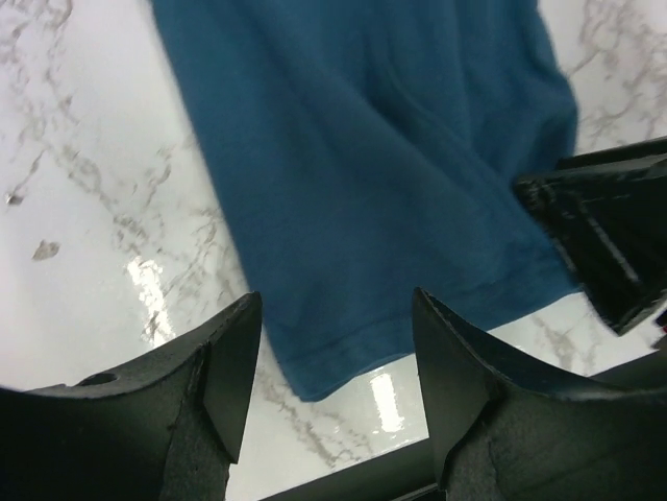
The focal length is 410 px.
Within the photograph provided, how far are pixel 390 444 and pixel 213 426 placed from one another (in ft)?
0.467

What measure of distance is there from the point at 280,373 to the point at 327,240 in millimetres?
68

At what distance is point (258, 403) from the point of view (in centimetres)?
19.5

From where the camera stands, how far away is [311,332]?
0.186m

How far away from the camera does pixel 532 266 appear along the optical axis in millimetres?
205

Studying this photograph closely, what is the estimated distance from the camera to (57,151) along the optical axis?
17.5cm

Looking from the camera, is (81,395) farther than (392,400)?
No

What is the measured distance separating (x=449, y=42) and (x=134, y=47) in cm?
15.0

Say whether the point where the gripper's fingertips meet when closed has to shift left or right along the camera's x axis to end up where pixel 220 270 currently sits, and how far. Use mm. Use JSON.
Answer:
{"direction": "left", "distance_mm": 54}

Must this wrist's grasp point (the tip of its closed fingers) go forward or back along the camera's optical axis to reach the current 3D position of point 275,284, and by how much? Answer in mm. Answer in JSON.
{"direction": "forward", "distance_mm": 35}

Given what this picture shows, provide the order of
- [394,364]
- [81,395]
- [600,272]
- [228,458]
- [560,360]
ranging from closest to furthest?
[81,395] < [228,458] < [600,272] < [394,364] < [560,360]

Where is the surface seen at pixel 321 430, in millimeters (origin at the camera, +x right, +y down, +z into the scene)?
(-9, 89, 202)

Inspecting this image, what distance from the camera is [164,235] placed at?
0.185m

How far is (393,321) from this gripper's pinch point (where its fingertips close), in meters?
0.055

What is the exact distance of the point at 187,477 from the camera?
0.078 meters

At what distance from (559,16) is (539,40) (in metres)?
0.035

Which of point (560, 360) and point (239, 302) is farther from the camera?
point (560, 360)

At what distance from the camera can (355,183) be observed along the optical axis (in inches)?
7.50

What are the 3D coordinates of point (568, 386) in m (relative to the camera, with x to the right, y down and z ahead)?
(0.038, 0.022, 0.067)

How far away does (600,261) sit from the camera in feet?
0.537

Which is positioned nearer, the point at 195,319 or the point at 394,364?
the point at 195,319

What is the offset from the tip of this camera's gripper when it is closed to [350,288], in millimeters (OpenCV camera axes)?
(7, -2, 38)

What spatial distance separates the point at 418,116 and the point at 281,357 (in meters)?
0.129

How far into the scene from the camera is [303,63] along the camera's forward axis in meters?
0.185

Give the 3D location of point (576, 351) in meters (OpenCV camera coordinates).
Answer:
(0.138, 0.057, 0.235)

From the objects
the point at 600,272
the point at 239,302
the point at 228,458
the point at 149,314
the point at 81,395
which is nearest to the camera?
the point at 81,395

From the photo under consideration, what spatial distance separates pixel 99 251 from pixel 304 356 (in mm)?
103
